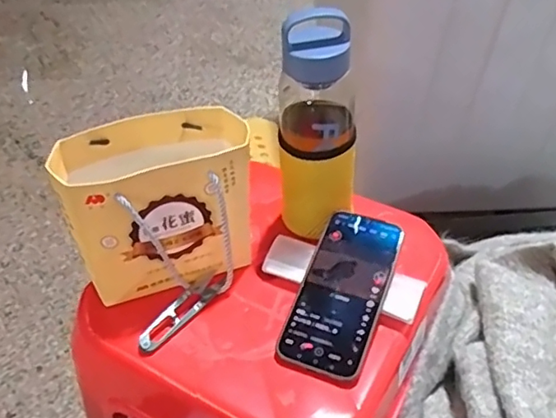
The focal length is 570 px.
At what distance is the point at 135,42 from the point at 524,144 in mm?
1331

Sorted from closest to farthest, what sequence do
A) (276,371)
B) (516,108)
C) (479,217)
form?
(276,371), (516,108), (479,217)

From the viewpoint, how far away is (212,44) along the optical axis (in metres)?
1.839

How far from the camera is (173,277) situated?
546mm

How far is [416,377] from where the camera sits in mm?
553

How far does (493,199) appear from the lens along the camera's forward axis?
3.342 feet

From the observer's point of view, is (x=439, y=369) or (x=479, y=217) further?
(x=479, y=217)

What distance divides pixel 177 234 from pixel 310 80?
0.180 meters

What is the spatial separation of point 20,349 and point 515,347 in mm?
883

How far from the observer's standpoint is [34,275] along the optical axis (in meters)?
1.184

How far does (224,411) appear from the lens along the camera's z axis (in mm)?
484

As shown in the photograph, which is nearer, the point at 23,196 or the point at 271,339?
the point at 271,339

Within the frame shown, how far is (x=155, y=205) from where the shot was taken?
0.480 metres

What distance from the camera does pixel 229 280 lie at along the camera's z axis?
1.845 feet

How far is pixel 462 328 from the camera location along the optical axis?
0.605 metres

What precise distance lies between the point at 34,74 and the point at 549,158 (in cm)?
146.3

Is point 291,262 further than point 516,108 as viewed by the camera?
No

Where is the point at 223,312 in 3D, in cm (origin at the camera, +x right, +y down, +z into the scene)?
(-5.2, 9.7, 53.7)

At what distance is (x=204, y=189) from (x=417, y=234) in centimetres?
24.6

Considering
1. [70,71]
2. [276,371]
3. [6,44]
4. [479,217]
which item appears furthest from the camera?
[6,44]

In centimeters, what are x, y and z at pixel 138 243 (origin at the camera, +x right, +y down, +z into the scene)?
(-12.2, 3.1, 49.8)

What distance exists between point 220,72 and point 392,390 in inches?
54.36

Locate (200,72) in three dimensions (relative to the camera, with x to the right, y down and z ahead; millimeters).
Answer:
(-239, -419, 1753)
